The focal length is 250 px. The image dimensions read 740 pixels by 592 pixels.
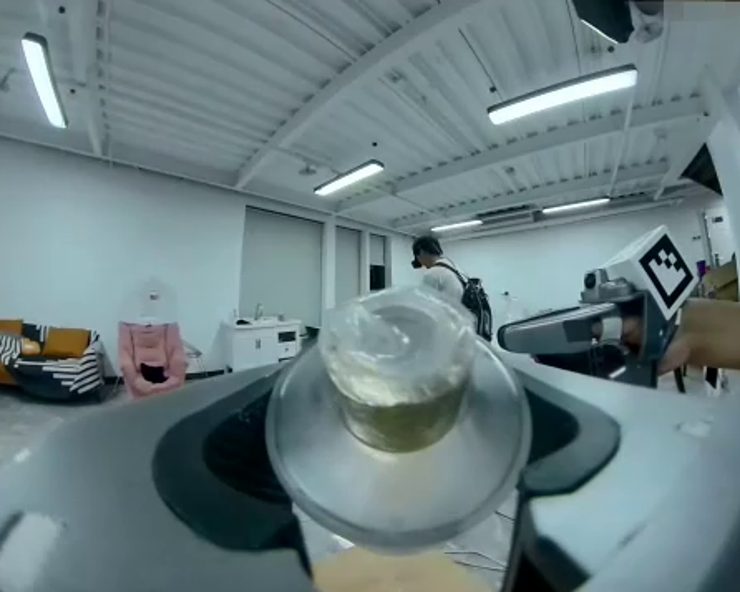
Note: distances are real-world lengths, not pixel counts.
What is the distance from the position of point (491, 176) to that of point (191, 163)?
441.5 cm

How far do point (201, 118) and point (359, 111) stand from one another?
5.377 ft

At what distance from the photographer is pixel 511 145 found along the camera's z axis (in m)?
2.299

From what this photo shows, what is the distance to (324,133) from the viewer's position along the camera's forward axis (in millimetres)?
2333

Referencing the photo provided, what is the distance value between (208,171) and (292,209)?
1.590 metres

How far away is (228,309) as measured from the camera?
11.369 feet

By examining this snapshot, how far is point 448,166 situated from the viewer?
9.592 feet

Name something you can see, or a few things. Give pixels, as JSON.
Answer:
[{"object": "container", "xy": [395, 382]}]

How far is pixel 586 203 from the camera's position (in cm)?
324.8

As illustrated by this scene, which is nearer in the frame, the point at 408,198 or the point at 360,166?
the point at 360,166

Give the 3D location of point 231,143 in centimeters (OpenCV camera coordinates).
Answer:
(-168.7, -170.6, 243.9)

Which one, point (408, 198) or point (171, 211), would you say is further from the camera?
point (408, 198)

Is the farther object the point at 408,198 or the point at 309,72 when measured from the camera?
the point at 408,198

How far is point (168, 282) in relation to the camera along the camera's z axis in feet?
9.445

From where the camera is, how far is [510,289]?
516.9 cm

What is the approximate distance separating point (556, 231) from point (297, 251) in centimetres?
527.7

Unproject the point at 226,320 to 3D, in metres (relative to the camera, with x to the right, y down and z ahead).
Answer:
(-2.045, 0.403, 3.443)

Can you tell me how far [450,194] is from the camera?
4.085 metres
